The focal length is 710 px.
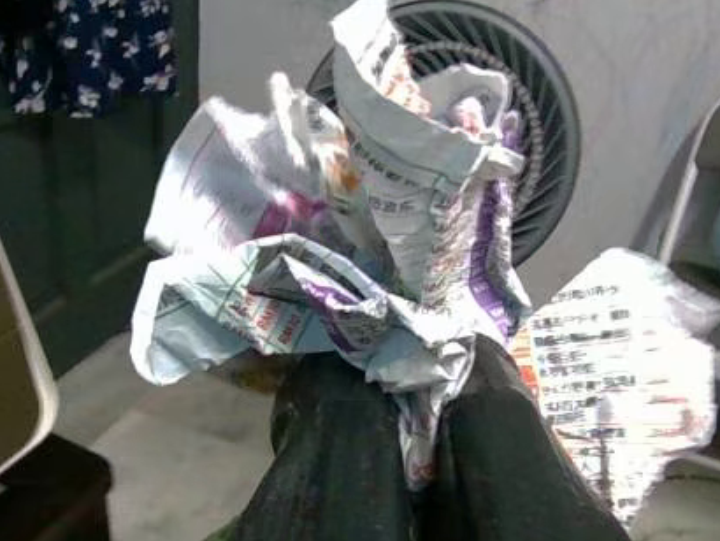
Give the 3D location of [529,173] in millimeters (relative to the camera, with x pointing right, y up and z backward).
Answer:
(150, 85, -646)

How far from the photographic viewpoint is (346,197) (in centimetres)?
8.4

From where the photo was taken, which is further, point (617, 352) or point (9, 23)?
point (9, 23)

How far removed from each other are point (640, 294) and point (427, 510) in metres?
0.057

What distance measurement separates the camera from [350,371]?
0.078 meters

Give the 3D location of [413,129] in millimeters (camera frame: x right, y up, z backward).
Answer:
(5, 14, -73)

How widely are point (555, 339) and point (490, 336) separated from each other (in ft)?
0.073

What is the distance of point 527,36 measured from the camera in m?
0.619

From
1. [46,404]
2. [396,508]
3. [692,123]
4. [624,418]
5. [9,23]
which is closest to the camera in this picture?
[396,508]

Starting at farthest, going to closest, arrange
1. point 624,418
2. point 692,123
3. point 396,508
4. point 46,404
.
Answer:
1. point 692,123
2. point 46,404
3. point 624,418
4. point 396,508

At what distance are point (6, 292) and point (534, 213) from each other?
0.434m

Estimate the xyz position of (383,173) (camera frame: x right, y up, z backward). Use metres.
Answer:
(0.002, 0.010, -0.077)

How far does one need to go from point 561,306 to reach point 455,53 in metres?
0.560

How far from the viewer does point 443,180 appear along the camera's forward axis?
0.241 feet

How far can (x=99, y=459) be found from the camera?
1.960 ft

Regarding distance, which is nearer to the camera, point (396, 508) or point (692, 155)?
point (396, 508)

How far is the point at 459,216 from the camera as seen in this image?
0.078 meters

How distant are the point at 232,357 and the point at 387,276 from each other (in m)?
0.020

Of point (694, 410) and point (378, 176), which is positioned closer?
point (378, 176)

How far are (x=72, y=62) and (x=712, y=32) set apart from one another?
3.213 ft

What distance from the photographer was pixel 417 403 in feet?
0.248

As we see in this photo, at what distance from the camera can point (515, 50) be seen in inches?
24.52

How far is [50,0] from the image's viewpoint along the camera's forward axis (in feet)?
3.173
